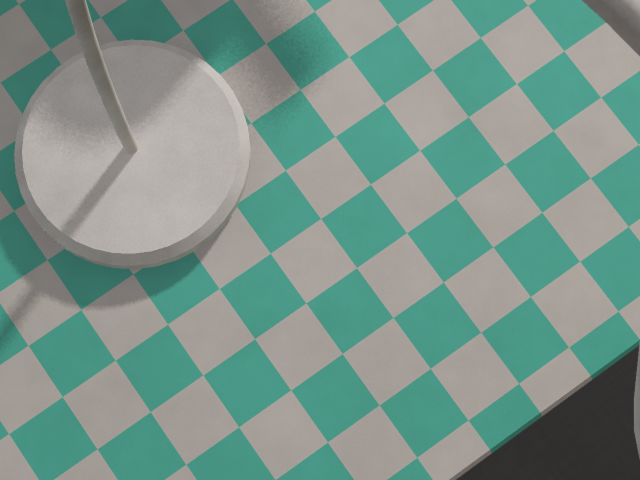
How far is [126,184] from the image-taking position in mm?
661

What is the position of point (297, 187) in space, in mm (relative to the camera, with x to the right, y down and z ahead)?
(-12, -27, 679)

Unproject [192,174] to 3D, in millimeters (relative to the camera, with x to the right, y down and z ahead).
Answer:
(-64, -33, 662)

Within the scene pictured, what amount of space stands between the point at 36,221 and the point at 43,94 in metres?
0.07

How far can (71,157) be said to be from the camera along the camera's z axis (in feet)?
2.18

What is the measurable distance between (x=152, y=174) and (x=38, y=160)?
5.8 cm

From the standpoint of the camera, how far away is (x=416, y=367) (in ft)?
2.16

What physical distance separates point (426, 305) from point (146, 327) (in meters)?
0.14

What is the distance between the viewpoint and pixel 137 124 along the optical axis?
0.67 m

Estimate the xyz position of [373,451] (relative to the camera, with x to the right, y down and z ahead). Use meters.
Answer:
(0.026, 0.104, 0.649)

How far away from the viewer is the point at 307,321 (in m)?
0.66

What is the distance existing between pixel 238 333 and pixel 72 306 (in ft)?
0.28

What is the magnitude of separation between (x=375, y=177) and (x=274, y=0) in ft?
0.36

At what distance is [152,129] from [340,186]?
0.328ft

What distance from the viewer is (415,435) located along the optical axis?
25.62 inches

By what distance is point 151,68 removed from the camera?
0.67 m

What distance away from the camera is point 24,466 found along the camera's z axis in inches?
25.48

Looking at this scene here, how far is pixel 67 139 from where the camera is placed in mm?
666
